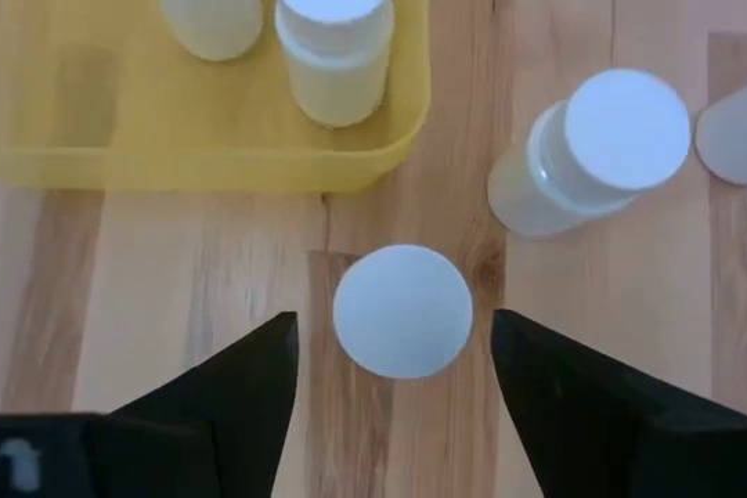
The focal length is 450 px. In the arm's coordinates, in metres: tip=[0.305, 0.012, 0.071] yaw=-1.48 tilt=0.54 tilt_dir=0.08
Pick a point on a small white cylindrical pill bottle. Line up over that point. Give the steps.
Small white cylindrical pill bottle: pixel (404, 311)
Going straight down, the gripper lands at: (398, 332)
Gap right in the picture ≈ 0.002 m
Gap up in the picture ≈ 0.006 m
Picture right, in the arm's axes = (cos(yaw), sin(yaw)) = (cos(-1.48), sin(-1.48)) = (0.091, -0.996)
Picture up, in the arm's axes = (-sin(yaw), cos(yaw)) = (0.996, 0.091)
Move = gap right × picture right + gap up × picture up = 0.002 × (0.091, -0.996) + 0.006 × (0.996, 0.091) = (0.006, -0.001) m
Goal = tip + move = (0.305, 0.012) + (0.006, -0.001) = (0.311, 0.011) m
Length of the move = √(0.006² + (-0.001)²) = 0.006 m
Lined up already (within 0.02 m)? 0.006 < 0.02, so yes
